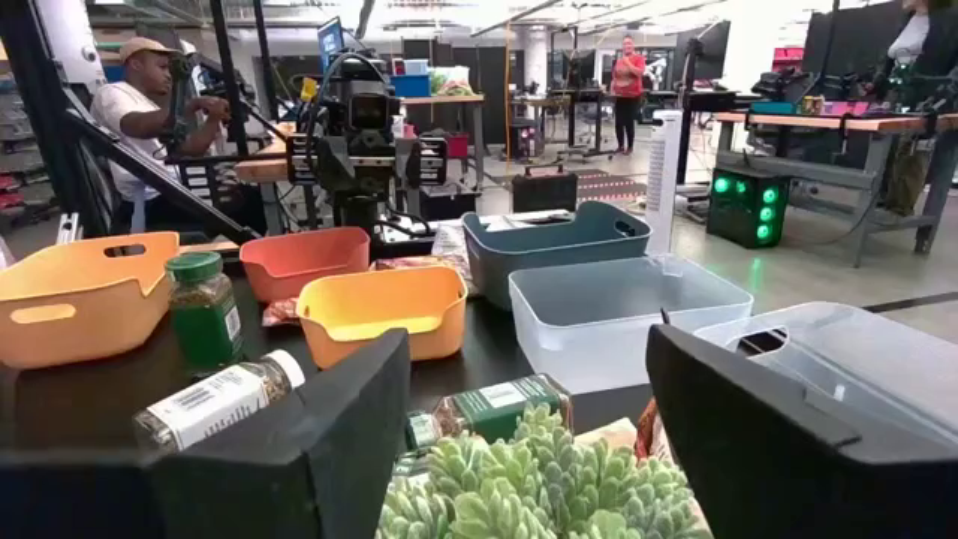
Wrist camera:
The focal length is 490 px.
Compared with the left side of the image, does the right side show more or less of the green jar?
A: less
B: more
A
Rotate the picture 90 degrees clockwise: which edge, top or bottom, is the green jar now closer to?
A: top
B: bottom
A
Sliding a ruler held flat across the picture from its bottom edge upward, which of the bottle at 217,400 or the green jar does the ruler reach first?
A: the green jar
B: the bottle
B
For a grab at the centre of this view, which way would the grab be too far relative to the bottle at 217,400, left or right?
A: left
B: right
B
